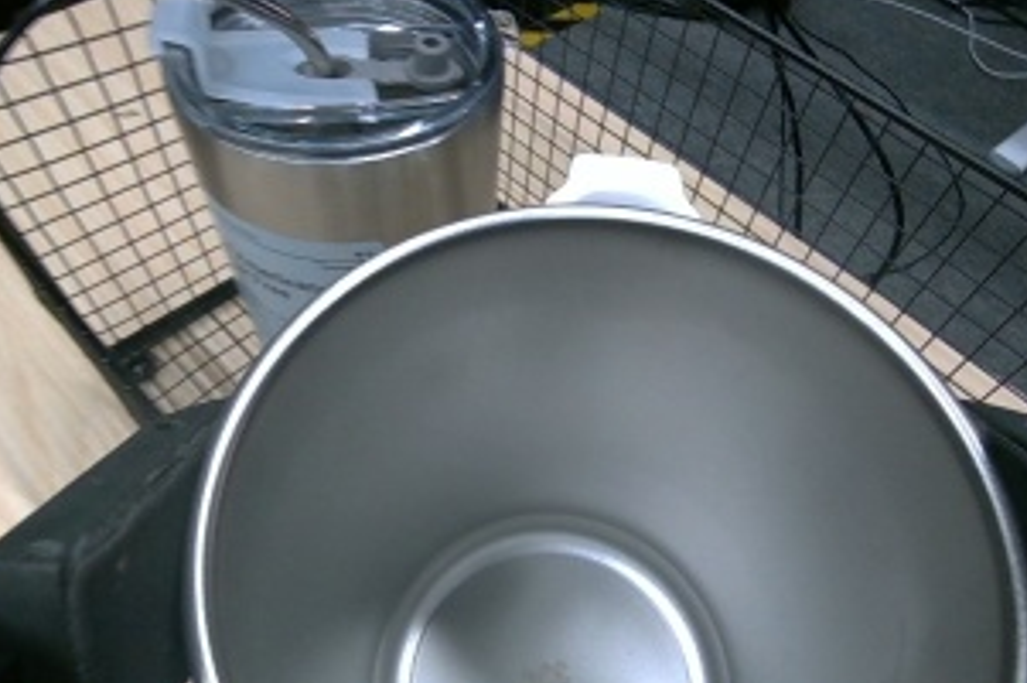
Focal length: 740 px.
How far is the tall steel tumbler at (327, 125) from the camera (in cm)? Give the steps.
True size ≈ 8.2 cm
Opposite edges: (200, 172), (502, 62)
Size in the image = sqrt((502 - 200)^2 + (172 - 62)^2) = 321 px
Distance from the camera = focal length * true size / size in the image = 740 * 8.2 / 321 = 18.9 cm
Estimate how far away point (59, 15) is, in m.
0.464
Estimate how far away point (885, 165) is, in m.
1.435
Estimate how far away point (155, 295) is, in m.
0.356
